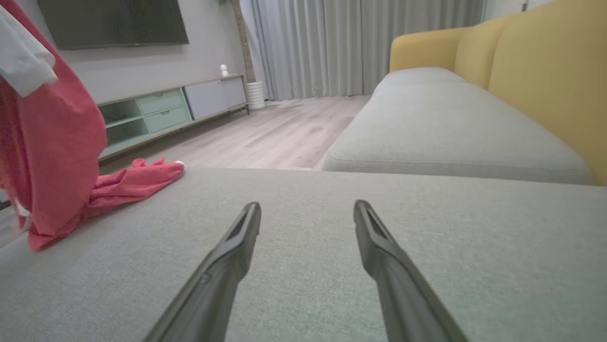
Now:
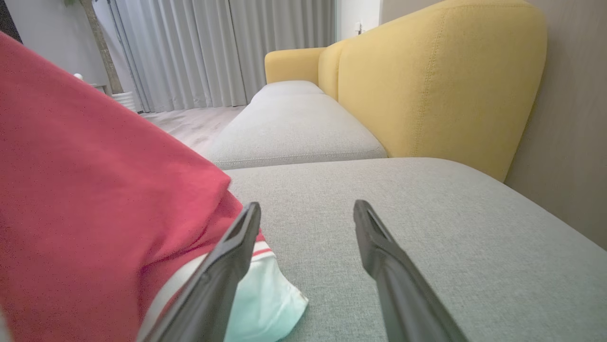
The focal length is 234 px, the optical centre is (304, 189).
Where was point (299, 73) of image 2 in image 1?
[431, 59]
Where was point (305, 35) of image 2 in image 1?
[442, 17]
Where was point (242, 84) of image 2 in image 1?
[361, 73]
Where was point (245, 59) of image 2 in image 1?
[369, 46]
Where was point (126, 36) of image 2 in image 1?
[263, 30]
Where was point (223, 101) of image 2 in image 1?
[339, 91]
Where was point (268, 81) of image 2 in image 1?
[392, 69]
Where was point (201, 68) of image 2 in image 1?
[323, 58]
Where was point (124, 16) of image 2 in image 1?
[262, 11]
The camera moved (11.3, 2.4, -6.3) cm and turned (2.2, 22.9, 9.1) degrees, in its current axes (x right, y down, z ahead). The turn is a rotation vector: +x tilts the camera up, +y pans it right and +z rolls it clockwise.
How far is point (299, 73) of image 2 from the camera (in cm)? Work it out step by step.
In image 1: (431, 59)
Lens distortion: small
Corrected for the turn = (431, 59) rotated by (-2.2, -22.9, -9.1) degrees = (308, 74)
Parallax in x = 308 − 299 = 9 px, too small to triangulate
Depth by eye ≈ 261.0 cm
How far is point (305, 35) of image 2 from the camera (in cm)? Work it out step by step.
In image 1: (442, 17)
Lens distortion: small
Corrected for the turn = (442, 17) rotated by (-2.2, -22.9, -9.1) degrees = (311, 38)
Parallax in x = 311 − 305 = 6 px, too small to triangulate
Depth by eye ≈ 322.3 cm
